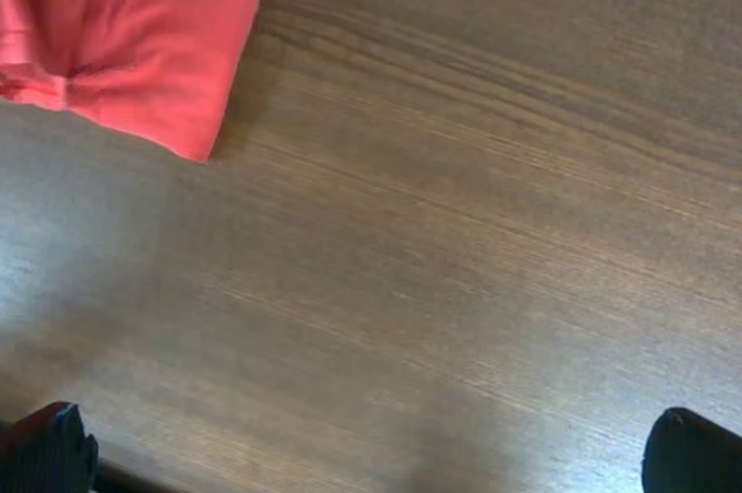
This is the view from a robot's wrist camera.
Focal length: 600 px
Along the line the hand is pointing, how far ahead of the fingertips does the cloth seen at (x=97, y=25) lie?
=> approximately 32.3 centimeters
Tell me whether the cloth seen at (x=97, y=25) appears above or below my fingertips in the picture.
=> above
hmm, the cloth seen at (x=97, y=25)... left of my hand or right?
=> left
